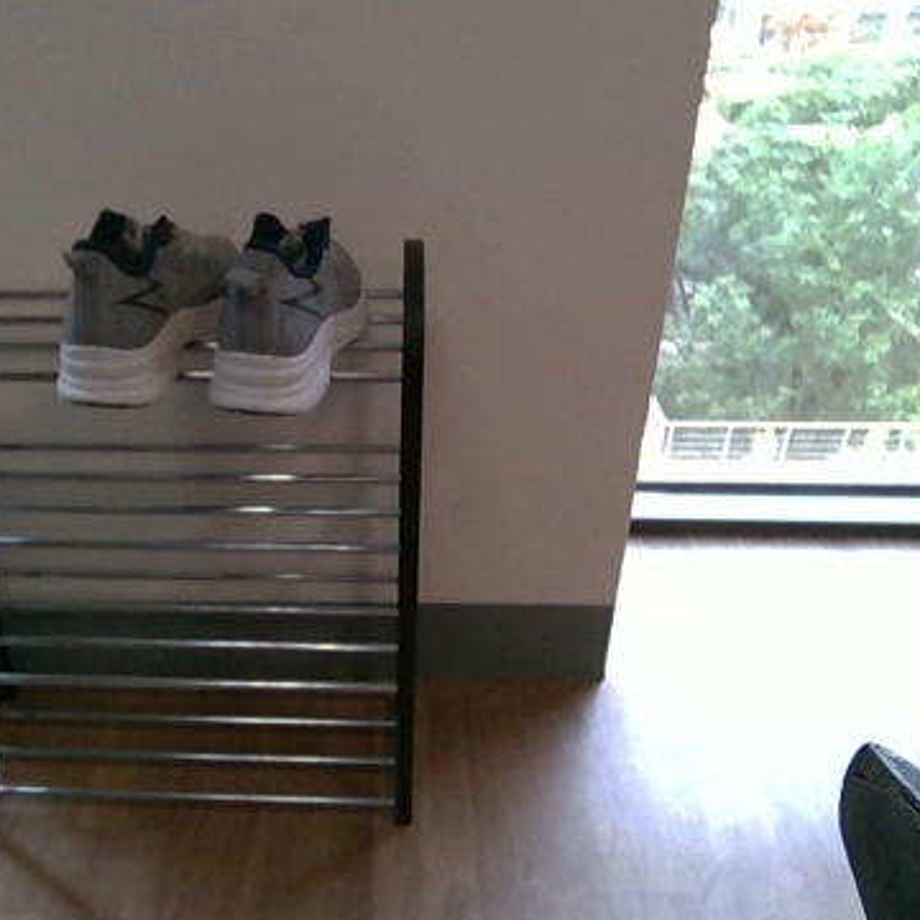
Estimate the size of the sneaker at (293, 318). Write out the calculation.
Physical size ≈ 14.6 cm
Endpoints: (278, 411), (310, 222)
Size in the image = √((310 − 278)² + (411 − 222)²) = 192 px
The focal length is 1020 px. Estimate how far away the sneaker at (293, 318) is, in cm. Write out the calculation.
Distance = focal length × physical size ÷ size in the image = 1020 × 14.6 ÷ 192 = 77.6 cm
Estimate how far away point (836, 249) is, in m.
1.360
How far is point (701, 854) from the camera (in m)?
0.989
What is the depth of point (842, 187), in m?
1.316
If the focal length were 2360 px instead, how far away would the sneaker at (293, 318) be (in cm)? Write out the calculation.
Distance = focal length × physical size ÷ size in the image = 2360 × 14.6 ÷ 192 = 179.5 cm
